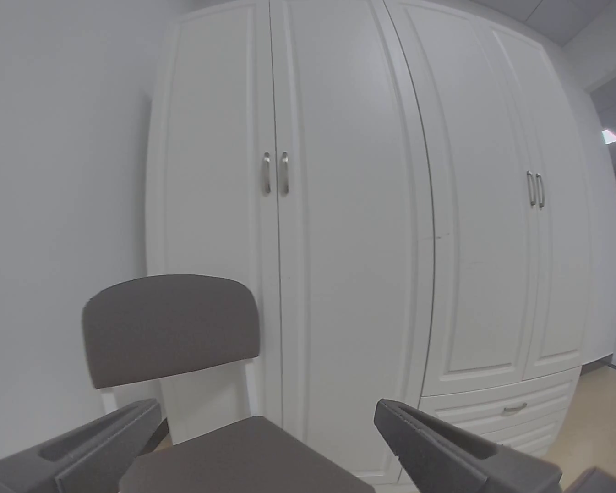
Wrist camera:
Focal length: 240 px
In this image, the depth of the spot at (466, 340) is roughly 58.2 cm.
The camera depth at the spot at (254, 167) is 60.5 cm.
The estimated distance from the spot at (338, 399) to the spot at (254, 167) is 66.8 cm.
